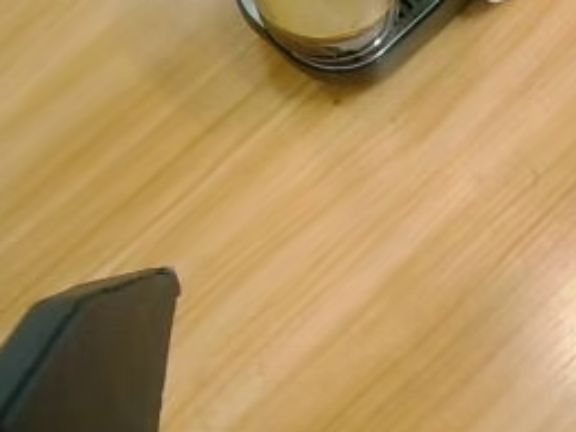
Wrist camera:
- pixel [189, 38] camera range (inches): 13.9
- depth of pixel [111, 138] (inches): 13.4
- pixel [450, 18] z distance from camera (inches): 13.0
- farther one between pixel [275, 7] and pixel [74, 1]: pixel [74, 1]
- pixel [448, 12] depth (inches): 12.7
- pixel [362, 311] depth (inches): 11.6
